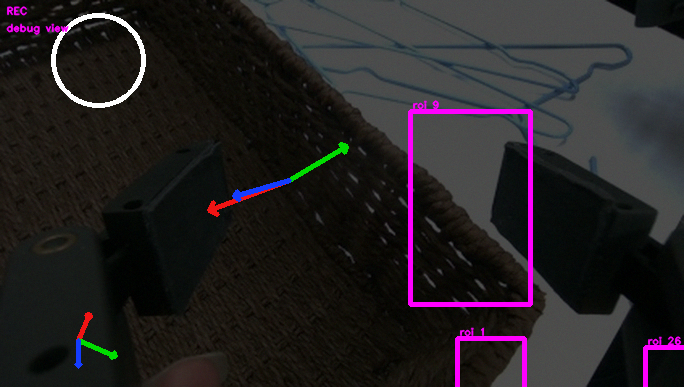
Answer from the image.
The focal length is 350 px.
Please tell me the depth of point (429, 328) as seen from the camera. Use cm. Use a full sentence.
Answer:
Point (429, 328) sits 18.1 cm from the camera.
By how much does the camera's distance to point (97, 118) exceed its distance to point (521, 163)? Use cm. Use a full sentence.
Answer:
How much farther point (97, 118) is than point (521, 163) from the camera: 17.4 cm.
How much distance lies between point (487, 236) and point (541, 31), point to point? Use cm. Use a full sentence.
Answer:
The vector from point (487, 236) to point (541, 31) has a length of 41.2 cm.
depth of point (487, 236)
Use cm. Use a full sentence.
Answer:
From the viewpoint of this photo, point (487, 236) is 12.1 cm away.
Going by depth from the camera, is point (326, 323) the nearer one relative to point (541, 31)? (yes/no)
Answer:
Yes
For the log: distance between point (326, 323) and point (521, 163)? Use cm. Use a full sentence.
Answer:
The 3D distance between point (326, 323) and point (521, 163) comes to 15.6 cm.
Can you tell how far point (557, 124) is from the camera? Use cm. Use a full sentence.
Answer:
The depth of point (557, 124) is 33.6 cm.
